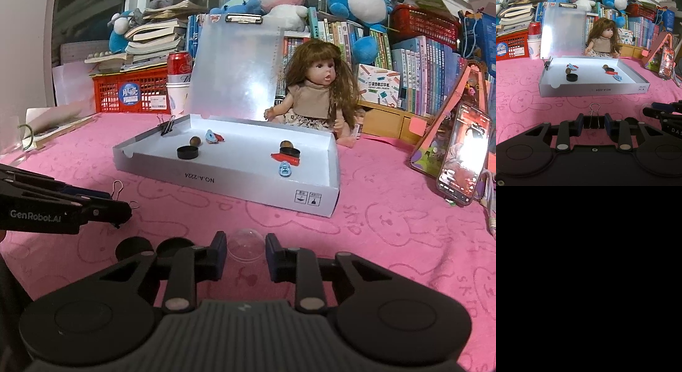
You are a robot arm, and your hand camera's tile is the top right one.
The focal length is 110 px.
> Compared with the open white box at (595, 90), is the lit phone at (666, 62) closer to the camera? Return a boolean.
false
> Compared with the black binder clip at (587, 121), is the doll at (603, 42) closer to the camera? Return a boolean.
false
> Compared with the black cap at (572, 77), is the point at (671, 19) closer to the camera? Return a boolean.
false
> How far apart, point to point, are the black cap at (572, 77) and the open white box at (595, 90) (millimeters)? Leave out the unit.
95
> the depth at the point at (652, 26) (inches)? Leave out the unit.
23.1
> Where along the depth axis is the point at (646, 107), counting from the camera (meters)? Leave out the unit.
0.193
